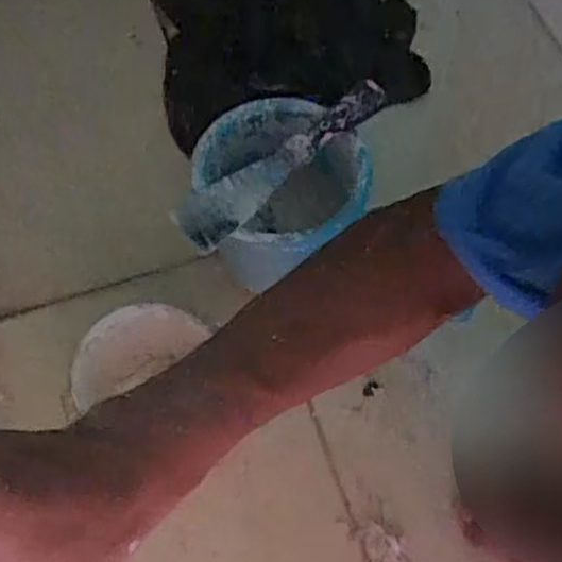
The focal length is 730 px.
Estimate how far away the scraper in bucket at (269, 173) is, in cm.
58.2
